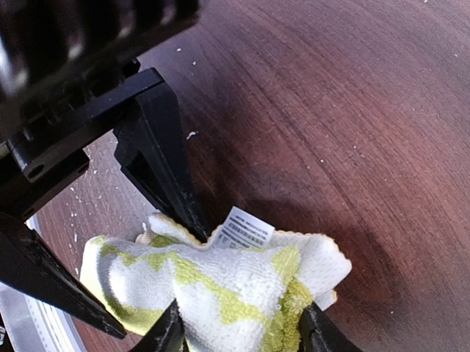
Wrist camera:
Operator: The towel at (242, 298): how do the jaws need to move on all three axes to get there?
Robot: left: 0.000 m, up: 0.026 m and back: 0.016 m
